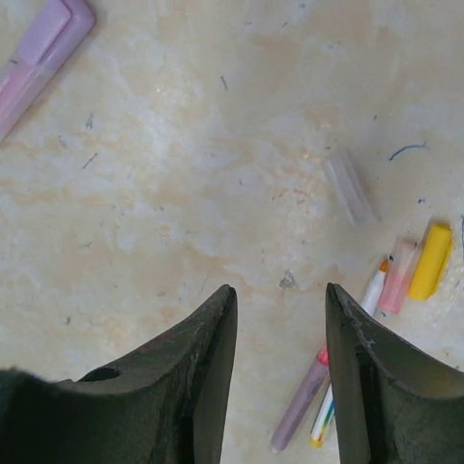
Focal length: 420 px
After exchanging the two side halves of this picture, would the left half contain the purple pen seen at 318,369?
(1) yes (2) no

(1) yes

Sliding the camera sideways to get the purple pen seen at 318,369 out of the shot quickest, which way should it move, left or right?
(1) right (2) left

(2) left

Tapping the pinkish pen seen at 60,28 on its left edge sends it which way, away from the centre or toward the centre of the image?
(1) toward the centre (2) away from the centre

(1) toward the centre

